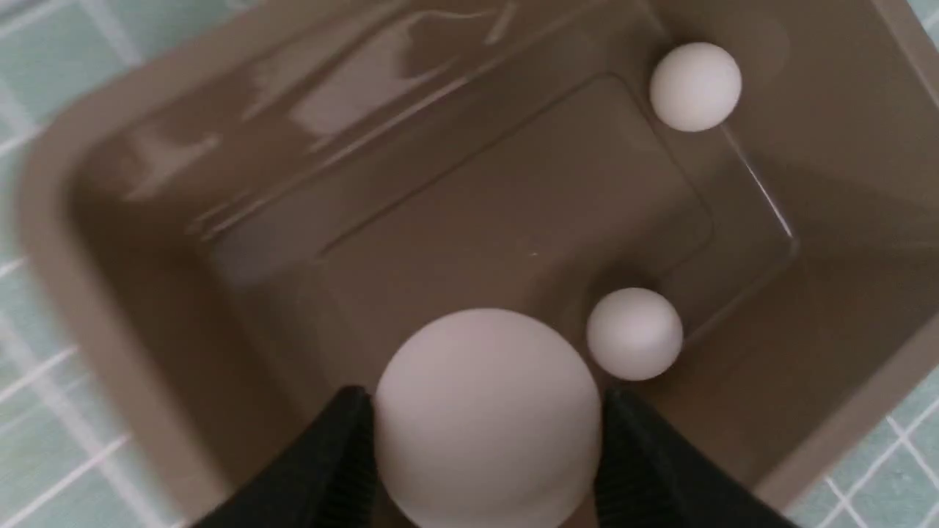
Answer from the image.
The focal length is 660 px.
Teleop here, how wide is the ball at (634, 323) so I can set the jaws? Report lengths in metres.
Around 0.041 metres, I'd say.
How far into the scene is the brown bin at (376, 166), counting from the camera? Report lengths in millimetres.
295 millimetres or so.
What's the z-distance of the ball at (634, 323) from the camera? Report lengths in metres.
Maybe 0.278 metres.
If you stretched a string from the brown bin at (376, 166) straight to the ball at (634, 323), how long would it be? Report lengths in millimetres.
About 131 millimetres, straight-line.
